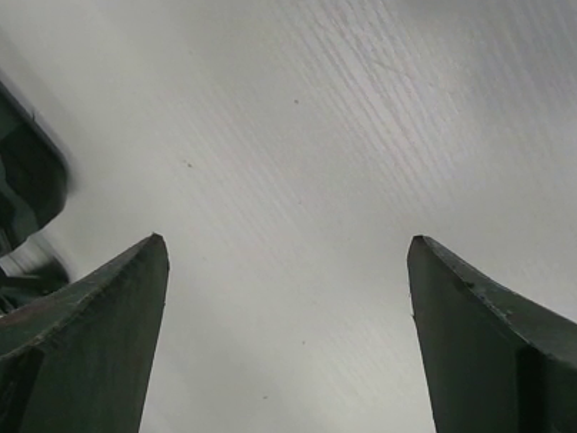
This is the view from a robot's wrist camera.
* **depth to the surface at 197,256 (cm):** 30
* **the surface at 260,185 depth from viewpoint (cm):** 24
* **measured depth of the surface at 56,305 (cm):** 10
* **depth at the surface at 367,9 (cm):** 17
